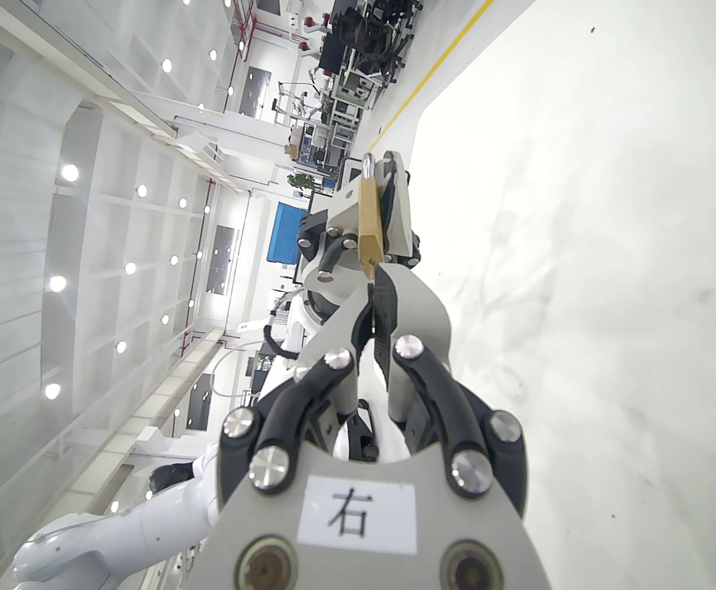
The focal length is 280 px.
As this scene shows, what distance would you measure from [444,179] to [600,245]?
286 mm

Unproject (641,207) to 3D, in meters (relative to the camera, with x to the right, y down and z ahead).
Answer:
(0.189, -0.058, 0.165)

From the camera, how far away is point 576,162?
21.4 centimetres

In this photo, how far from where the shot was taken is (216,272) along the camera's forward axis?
6.55 metres

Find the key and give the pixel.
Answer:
[371,275]

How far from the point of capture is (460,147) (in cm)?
39.6

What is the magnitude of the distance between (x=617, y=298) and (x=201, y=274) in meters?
7.36

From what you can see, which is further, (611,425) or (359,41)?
(359,41)

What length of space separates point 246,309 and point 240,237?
1745 millimetres

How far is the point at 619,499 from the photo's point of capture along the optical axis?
0.16 metres

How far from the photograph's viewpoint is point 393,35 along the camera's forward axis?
3703 millimetres

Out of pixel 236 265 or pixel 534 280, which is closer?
pixel 534 280

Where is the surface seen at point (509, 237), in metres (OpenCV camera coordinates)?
(0.161, -0.061, 0.280)

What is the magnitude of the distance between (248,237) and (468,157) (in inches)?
270.63

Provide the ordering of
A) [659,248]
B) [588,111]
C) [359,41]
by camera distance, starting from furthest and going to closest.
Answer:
[359,41]
[588,111]
[659,248]

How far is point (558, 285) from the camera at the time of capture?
0.22 metres

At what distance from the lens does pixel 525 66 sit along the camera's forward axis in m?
0.28

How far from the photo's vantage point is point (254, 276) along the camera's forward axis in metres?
6.73
